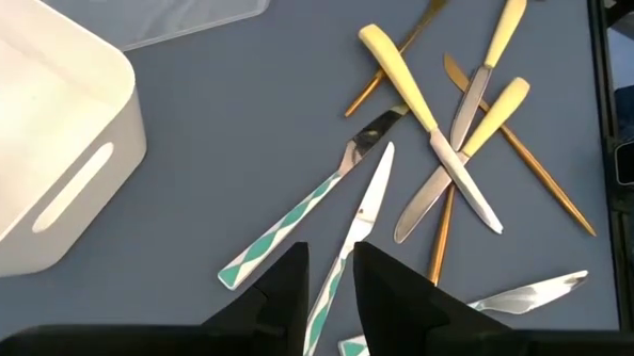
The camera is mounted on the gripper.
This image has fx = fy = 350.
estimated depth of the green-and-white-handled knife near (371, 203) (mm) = 277
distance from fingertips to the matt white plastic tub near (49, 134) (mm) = 231
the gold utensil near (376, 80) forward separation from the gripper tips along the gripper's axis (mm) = 226
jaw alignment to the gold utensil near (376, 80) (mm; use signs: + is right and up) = 59, 47
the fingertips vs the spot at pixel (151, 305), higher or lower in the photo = higher
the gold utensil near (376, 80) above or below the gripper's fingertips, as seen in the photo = above
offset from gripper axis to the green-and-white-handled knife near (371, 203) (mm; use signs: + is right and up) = 49, -45
